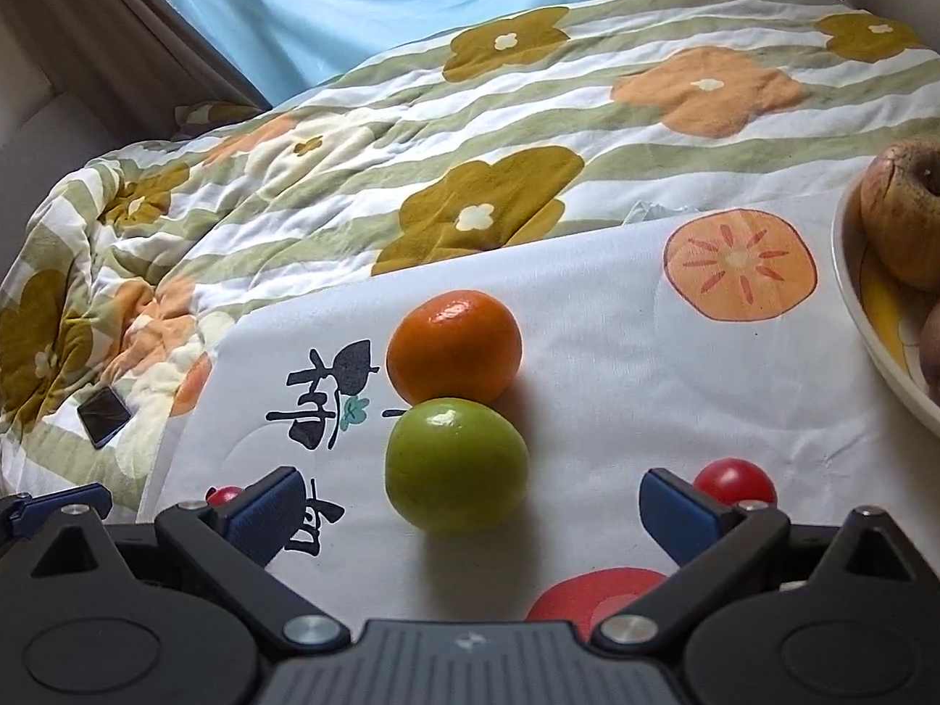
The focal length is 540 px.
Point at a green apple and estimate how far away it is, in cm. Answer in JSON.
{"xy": [455, 460], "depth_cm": 19.6}
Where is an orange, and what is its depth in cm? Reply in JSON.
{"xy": [459, 346], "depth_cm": 23.3}
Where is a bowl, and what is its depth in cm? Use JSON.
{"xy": [886, 310], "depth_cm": 20.1}
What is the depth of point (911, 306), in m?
0.197
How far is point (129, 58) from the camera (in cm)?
124.9
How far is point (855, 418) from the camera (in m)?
0.187
